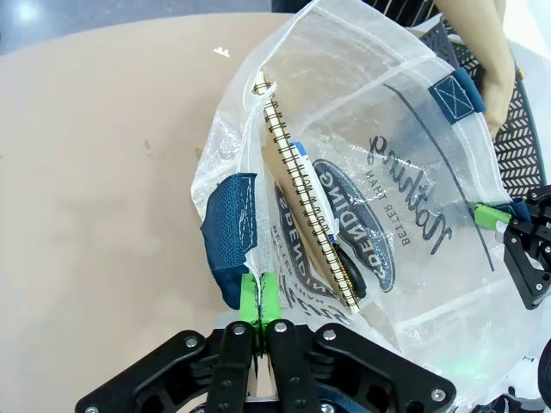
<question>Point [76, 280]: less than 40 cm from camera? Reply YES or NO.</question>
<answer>YES.</answer>
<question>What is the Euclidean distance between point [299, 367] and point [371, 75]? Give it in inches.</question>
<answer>Approximately 8.7 in.</answer>
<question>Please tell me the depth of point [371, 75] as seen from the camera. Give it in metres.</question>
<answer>Approximately 0.225 m.</answer>
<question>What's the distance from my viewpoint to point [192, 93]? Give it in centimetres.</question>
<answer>Approximately 34.5 cm.</answer>
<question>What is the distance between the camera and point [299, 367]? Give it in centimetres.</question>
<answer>Approximately 8.3 cm.</answer>
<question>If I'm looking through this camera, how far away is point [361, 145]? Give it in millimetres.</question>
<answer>Approximately 299 mm.</answer>
